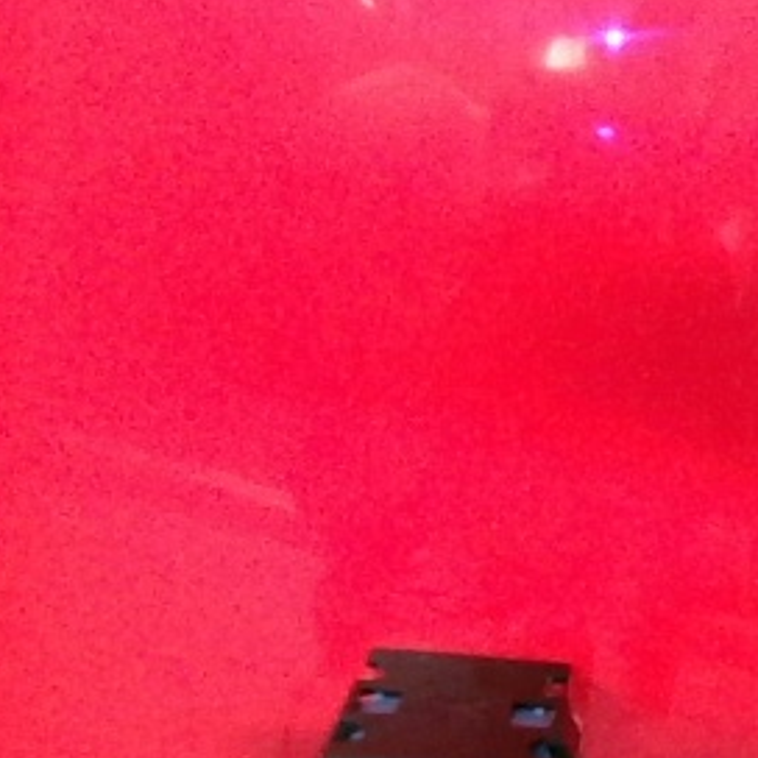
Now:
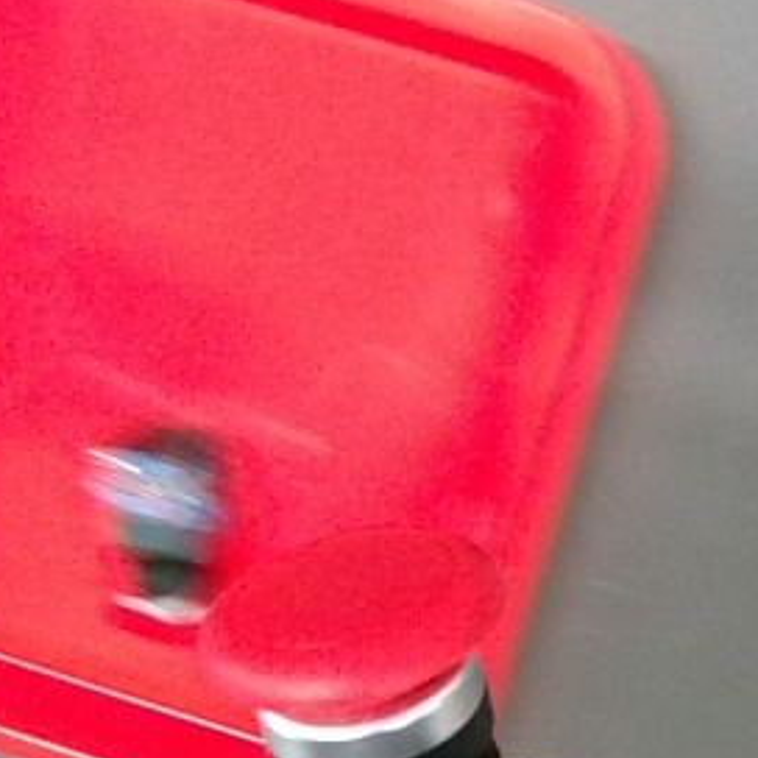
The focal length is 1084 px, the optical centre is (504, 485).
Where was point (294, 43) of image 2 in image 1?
out of view
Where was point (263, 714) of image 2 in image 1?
moved
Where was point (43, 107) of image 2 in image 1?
out of view
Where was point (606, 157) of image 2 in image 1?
out of view
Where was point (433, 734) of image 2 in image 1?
moved
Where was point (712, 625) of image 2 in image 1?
out of view
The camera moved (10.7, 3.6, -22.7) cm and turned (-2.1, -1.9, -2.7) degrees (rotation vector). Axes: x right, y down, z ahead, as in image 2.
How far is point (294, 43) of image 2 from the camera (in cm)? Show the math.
In image 1: out of view, so can't triangulate
Depth by eye ~ 32.3 cm
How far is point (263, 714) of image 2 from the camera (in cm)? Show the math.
In image 1: it moved, so can't triangulate
Depth by eye ~ 13.2 cm
